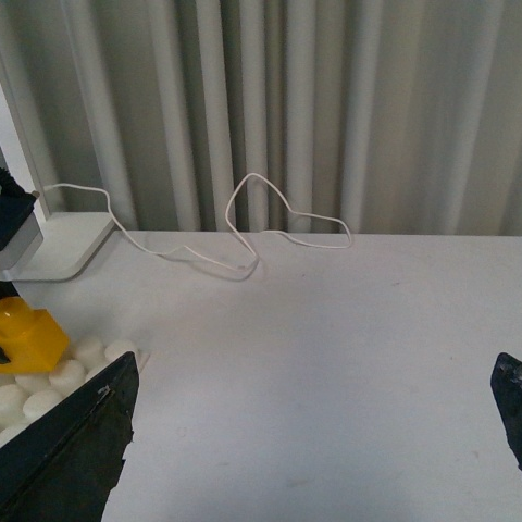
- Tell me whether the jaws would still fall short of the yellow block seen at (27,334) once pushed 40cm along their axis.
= no
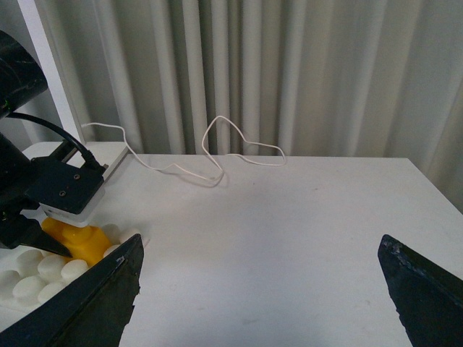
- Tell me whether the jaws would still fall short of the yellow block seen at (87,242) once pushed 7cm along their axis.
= yes
